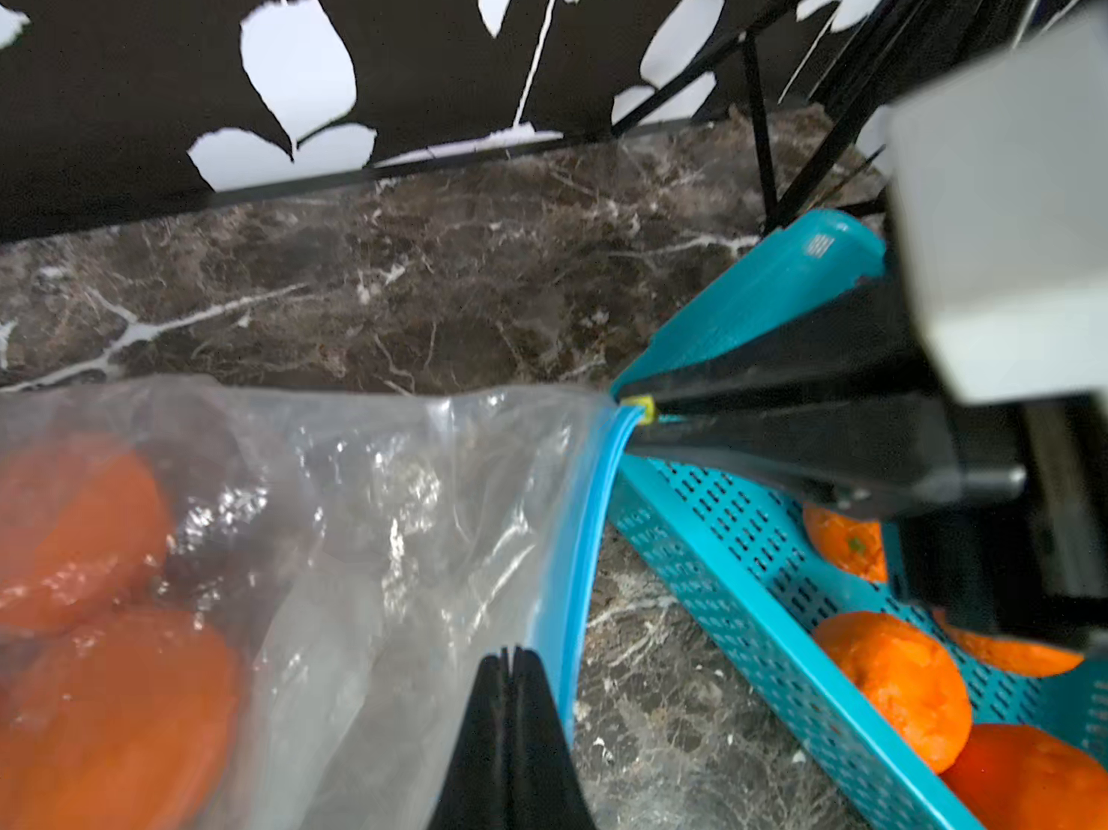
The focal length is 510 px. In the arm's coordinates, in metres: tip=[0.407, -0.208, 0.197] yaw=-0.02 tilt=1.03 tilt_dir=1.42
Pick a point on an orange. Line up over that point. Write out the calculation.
Orange: pixel (900, 668)
Spot straight below the gripper: (424, 698)
Gap right in the image ≈ 0.226 m
Gap up in the image ≈ 0.010 m
Image right, in the arm's axes = (cos(yaw), sin(yaw)) = (cos(-0.02), sin(-0.02)) = (1.000, -0.020)
Image up, in the arm's axes = (-sin(yaw), cos(yaw)) = (0.020, 1.000)
Move = gap right · image right + gap up · image up = 0.226 · (1.000, -0.020) + 0.010 · (0.020, 1.000) = (0.226, 0.005) m
New position = tip + move = (0.407, -0.208) + (0.226, 0.005) = (0.633, -0.203) m
Length of the move = √(0.226² + 0.005²) = 0.226 m
Lined up already (within 0.02 m)? 0.226 ≥ 0.02, so no
